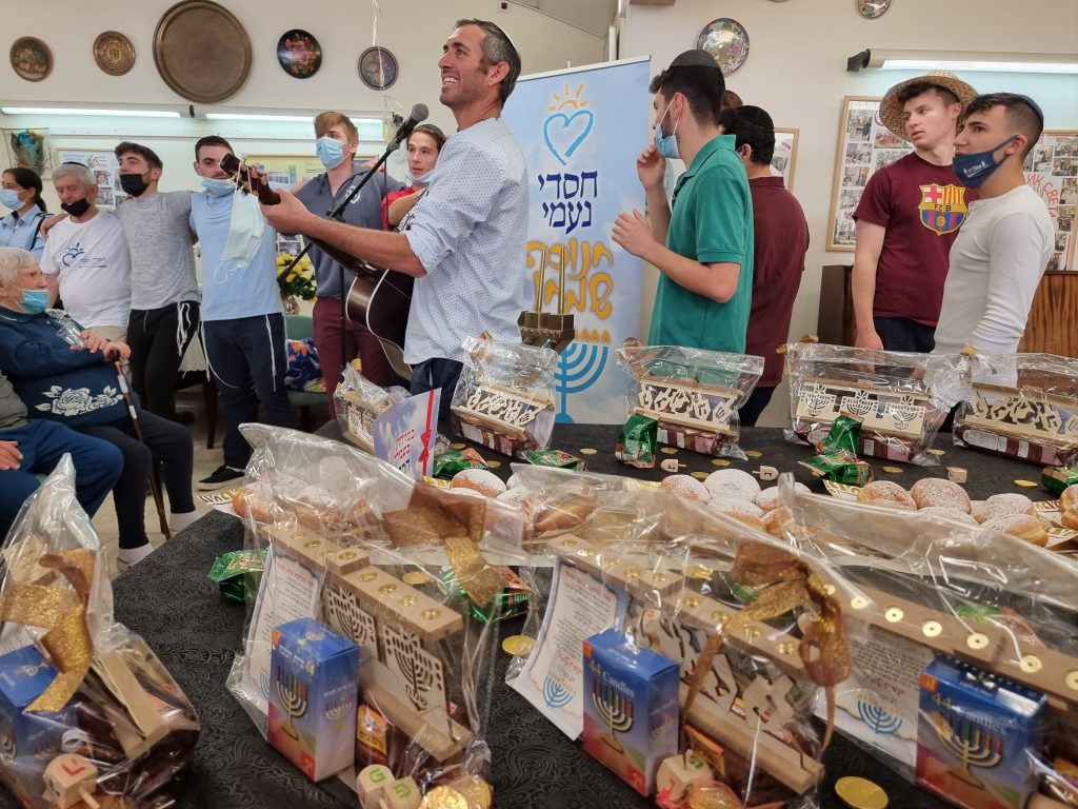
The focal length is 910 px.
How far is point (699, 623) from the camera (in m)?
1.25
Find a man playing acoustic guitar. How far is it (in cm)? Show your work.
Position in the image: (453, 217)
Opposite edges: (420, 392), (488, 23)
Size in pixels = sqrt((488 - 420)^2 + (392 - 23)^2) = 375 px
Actual size: about 104.7 cm
Distance = focal length * actual size / size in pixels = 910 * 104.7 / 375 = 254.1 cm
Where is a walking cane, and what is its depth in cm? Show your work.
Position in the image: (139, 436)
Opposite edges: (114, 352), (170, 537)
Size in pixels = sqrt((170 - 114)^2 + (537 - 352)^2) = 193 px
Actual size: about 80.0 cm
Distance = focal length * actual size / size in pixels = 910 * 80.0 / 193 = 377.2 cm
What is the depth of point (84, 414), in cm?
334.7
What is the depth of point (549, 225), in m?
4.64
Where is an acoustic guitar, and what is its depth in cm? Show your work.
Position in the image: (367, 285)
Opposite edges: (232, 154), (411, 376)
Size in pixels = sqrt((411 - 232)^2 + (376 - 154)^2) = 285 px
Actual size: about 85.0 cm
Distance = focal length * actual size / size in pixels = 910 * 85.0 / 285 = 271.4 cm
